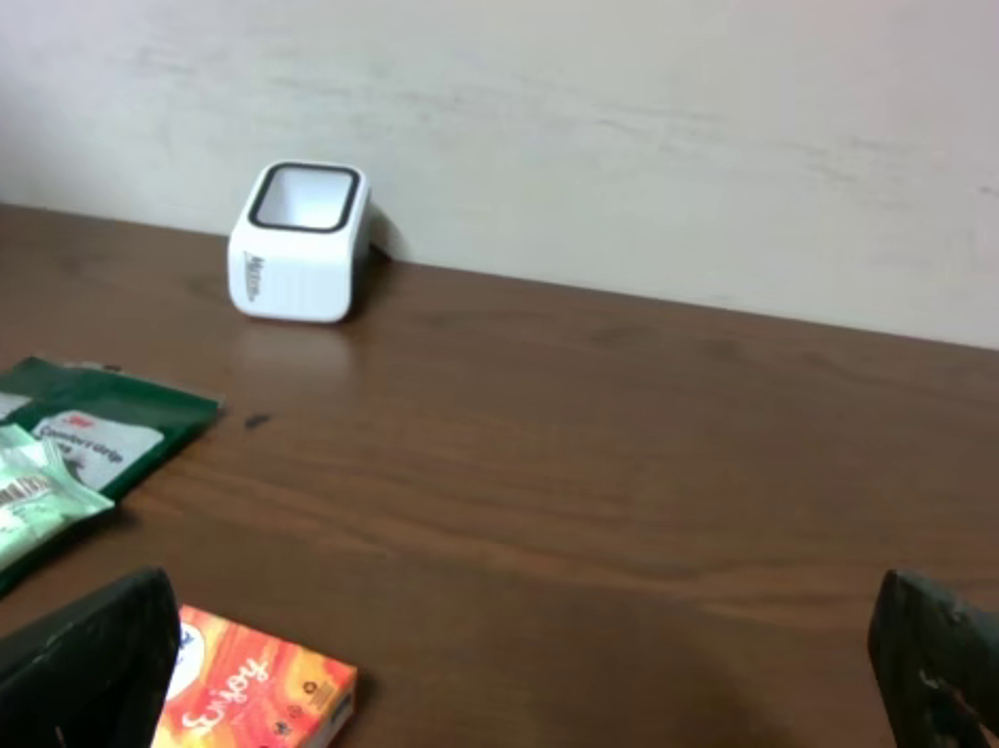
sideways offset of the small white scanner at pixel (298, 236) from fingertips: Left 6.1 inches
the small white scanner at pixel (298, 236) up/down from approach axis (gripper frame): Down 1.5 inches
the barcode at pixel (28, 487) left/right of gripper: Left
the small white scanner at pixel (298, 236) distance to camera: 19.0 inches
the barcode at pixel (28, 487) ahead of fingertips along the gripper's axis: 6.8 inches
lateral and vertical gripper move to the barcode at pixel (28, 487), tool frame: Left 8.3 inches; down 3.6 inches
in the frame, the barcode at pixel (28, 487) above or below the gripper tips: Above
